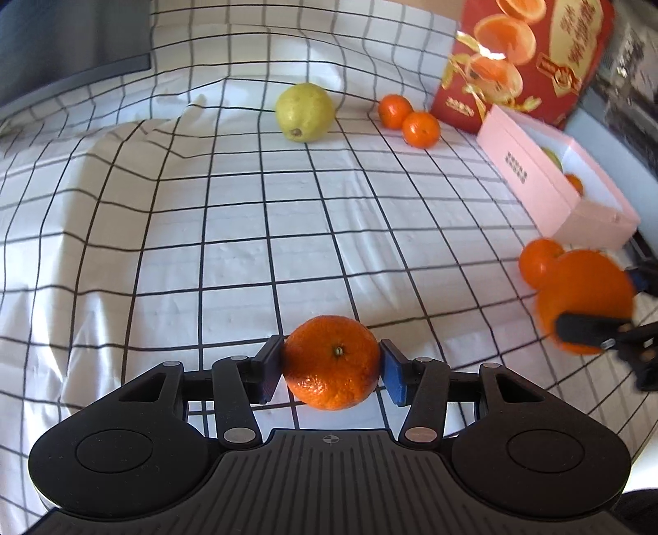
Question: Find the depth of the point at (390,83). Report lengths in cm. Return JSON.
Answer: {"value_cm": 35.2}

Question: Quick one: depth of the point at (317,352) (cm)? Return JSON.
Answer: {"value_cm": 12.6}

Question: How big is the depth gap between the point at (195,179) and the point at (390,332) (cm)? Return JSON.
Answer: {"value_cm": 5.8}

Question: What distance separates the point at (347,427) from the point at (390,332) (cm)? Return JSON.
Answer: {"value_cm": 6.5}

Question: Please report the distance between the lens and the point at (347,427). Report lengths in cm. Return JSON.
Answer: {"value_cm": 14.8}

